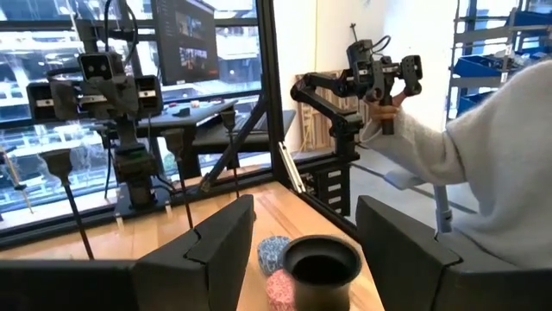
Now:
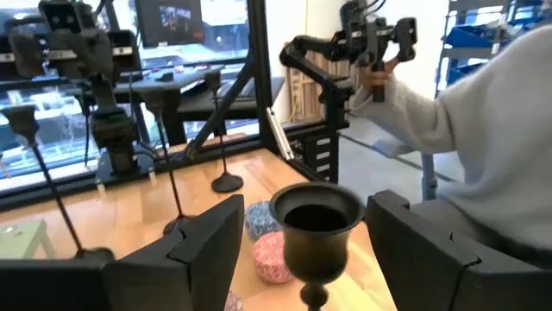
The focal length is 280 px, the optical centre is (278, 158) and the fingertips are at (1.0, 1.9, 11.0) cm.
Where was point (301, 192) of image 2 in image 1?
[311, 244]
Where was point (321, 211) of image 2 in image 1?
[329, 261]
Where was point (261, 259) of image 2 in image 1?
[274, 296]
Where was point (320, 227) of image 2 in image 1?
[326, 280]
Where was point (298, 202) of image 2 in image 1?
[306, 252]
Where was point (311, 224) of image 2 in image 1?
[318, 276]
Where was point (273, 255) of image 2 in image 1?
[286, 291]
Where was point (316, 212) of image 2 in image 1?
[324, 262]
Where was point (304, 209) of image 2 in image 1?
[312, 260]
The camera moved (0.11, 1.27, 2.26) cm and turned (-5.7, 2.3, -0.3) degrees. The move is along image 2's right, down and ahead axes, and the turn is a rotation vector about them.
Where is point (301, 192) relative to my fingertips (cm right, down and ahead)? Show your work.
Same point in image 1: (311, 244)
Lens distortion: small
Without the rotation = (311, 244) rotated by (5.7, -2.3, 0.3) degrees = (299, 214)
Shift in y = 214 - 192 = 22 px
Pixels from centre = 214 - 158 = 56 px
Depth = (focal length × move down - pixels from centre × move ahead) / shift = (280 × 1.27 - 56 × 2.26) / 22 = (355.6 - 126.56) / 22 = 229.04 / 22 = 10.4 cm
Right of the camera = (x - centre x) × depth / focal length = (301 - 278) × 10.4 / 280 = 0.9 cm
Down from the camera = (y - centre y) × depth / focal length = (192 - 158) × 10.4 / 280 = 1.3 cm
From the fingertips = (right, down, depth) - fingertips = (0.9, 1.3, 10.4) - (1.0, 1.9, 11.0) = (-0.1, -0.6, -0.6) cm
Would the fingertips close on that exact spot? yes
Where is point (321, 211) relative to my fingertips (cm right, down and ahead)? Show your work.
Same point in image 1: (329, 261)
Lens distortion: small
Without the rotation = (329, 261) rotated by (5.7, -2.3, 0.3) degrees = (316, 230)
Shift in y = 230 - 211 = 19 px
Pixels from centre = 230 - 158 = 72 px
Depth = (focal length × move down - pixels from centre × move ahead) / shift = (280 × 1.27 - 72 × 2.26) / 19 = (355.6 - 162.72) / 19 = 192.88 / 19 = 10.2 cm
Right of the camera = (x - centre x) × depth / focal length = (321 - 278) × 10.2 / 280 = 1.6 cm
Down from the camera = (y - centre y) × depth / focal length = (211 - 158) × 10.2 / 280 = 1.9 cm
From the fingertips = (right, down, depth) - fingertips = (1.6, 1.9, 10.2) - (1.0, 1.9, 11.0) = (0.6, 0.0, -0.8) cm
Would the fingertips close on that exact spot? yes
